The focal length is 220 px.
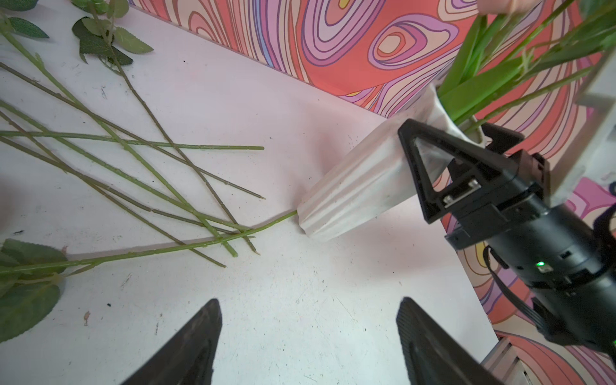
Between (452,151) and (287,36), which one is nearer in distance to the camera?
(452,151)

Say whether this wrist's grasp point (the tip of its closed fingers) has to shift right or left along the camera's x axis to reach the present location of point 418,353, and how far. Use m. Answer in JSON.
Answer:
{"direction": "right", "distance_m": 0.040}

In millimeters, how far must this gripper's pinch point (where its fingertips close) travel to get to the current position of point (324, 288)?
259

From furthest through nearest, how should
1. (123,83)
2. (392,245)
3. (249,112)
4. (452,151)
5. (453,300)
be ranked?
(453,300) > (392,245) > (249,112) > (123,83) > (452,151)

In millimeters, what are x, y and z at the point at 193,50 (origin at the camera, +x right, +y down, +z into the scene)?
(-223, -252, 416)

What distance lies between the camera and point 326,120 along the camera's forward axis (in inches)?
22.44

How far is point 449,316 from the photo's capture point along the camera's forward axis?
47.9 centimetres

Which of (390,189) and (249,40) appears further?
(249,40)

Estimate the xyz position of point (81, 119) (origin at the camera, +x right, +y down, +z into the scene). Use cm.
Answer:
(-27.3, -7.9, 25.7)

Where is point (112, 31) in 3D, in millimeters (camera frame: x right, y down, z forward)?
(-286, -215, 312)

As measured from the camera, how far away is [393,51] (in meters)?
0.634

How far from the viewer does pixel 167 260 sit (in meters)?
0.241

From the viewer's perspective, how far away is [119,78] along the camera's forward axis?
12.11 inches

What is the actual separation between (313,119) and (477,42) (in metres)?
0.403

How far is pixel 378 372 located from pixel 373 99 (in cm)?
72.4

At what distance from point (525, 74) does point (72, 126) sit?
0.431 m

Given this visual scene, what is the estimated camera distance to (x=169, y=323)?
0.218 m

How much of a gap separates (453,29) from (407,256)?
0.621 m

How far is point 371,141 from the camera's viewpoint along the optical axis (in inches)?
8.84

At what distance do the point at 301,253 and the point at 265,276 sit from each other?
0.227 ft

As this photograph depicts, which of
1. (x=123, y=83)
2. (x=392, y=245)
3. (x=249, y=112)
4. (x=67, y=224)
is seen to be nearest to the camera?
(x=67, y=224)

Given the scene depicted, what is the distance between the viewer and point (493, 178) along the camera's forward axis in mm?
143

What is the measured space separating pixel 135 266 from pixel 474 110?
0.338m

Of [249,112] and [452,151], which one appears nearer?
[452,151]

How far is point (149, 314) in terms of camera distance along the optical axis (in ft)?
0.698

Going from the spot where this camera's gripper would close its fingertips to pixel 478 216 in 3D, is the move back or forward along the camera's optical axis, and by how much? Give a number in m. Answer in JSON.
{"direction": "forward", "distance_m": 0.059}

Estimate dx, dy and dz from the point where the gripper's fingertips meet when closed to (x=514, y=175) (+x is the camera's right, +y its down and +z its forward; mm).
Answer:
(129, -58, 40)
